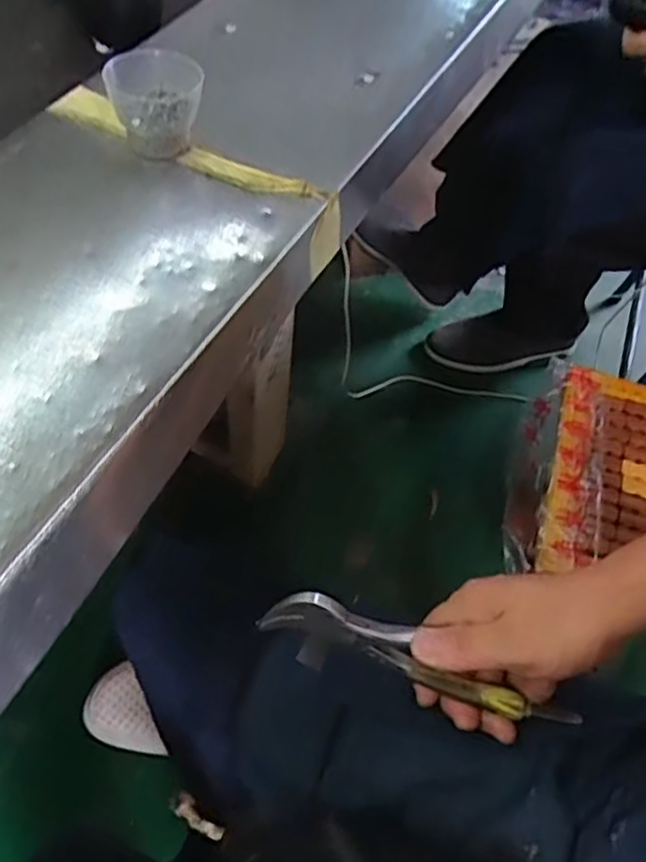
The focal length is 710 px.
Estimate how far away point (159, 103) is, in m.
0.476
